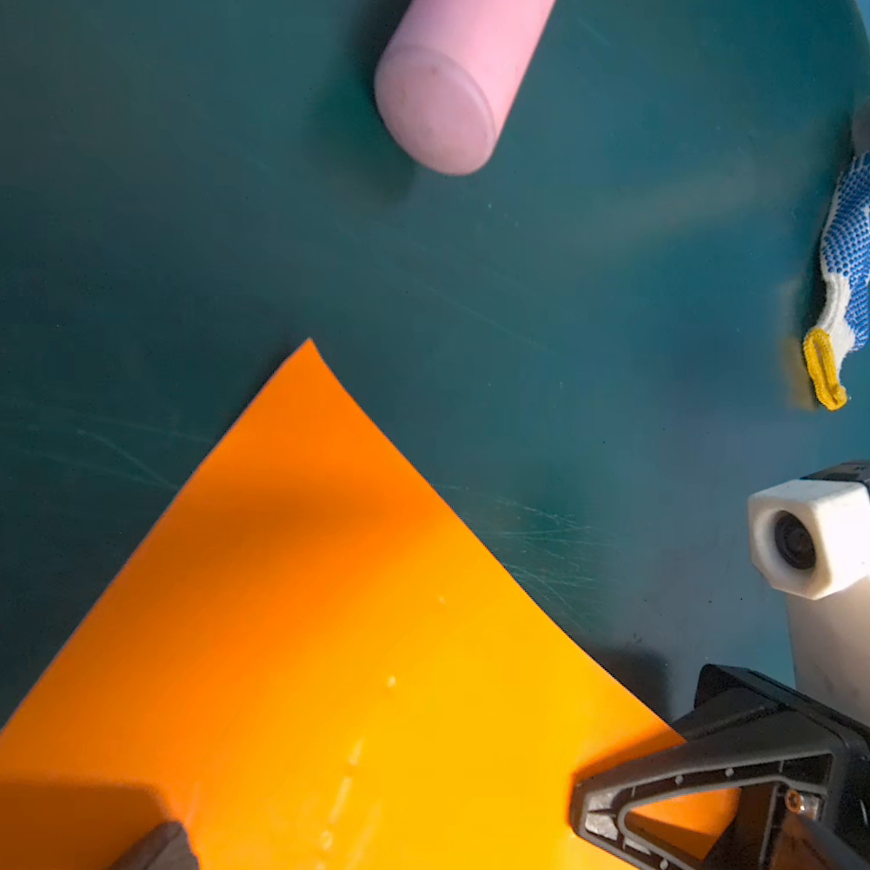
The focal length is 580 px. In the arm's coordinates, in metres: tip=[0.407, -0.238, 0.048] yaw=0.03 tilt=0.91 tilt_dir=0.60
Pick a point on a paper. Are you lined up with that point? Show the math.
Paper: at (290, 657)
Where the gripper would land if lowered straight down: (343, 761)
Offset right in the image ~ -0.011 m
Offset up in the image ~ 0.022 m
Image right, in the arm's axes = (cos(yaw), sin(yaw)) = (cos(0.03), sin(0.03)) = (1.000, 0.030)
Image up, in the arm's axes = (-sin(yaw), cos(yaw)) = (-0.030, 1.000)
Move = offset right * image right + offset up * image up = -0.011 * (1.000, 0.030) + 0.022 * (-0.030, 1.000) = (-0.012, 0.022) m
Goal = tip + move = (0.407, -0.238) + (-0.012, 0.022) = (0.395, -0.216) m
Length of the move = sqrt((-0.012)**2 + 0.022**2) = 0.025 m
Lined up (within 0.02 m)? 0.025 >= 0.02, so no
